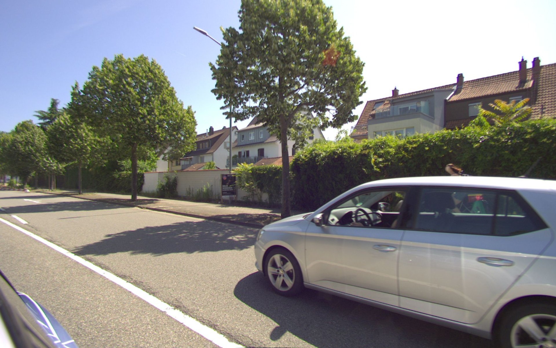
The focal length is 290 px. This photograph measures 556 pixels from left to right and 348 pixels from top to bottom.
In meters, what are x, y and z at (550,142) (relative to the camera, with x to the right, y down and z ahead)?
(6.61, -0.70, 6.89)

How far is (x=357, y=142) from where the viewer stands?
3176 centimetres

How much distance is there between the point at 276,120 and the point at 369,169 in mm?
3564

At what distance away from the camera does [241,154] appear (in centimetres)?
4286

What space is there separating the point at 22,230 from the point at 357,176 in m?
11.5

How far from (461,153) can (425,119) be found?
20.4m

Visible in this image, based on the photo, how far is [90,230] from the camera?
9.33 m

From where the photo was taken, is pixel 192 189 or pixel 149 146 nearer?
pixel 149 146

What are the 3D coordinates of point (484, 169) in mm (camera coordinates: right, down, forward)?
(5510, -85, 7543)

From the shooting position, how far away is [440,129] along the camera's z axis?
26.6 meters

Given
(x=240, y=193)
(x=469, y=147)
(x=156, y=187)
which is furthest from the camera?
(x=156, y=187)

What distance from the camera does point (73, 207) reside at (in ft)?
62.7

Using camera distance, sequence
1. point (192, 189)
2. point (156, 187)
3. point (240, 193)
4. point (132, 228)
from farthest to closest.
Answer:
point (156, 187) → point (192, 189) → point (240, 193) → point (132, 228)

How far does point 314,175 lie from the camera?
1164cm

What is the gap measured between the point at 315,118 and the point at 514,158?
5.46 m

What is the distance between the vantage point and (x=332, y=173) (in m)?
11.1

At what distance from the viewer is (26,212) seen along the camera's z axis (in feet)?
50.4

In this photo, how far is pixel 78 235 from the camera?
8.50 m

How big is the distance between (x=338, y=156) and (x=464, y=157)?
4.05 m

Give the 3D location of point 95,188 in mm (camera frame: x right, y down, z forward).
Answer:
(-20983, 1714, 34024)

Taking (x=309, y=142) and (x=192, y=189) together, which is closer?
(x=309, y=142)

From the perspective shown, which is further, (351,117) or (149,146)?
(149,146)

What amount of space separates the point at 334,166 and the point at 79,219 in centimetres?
1112
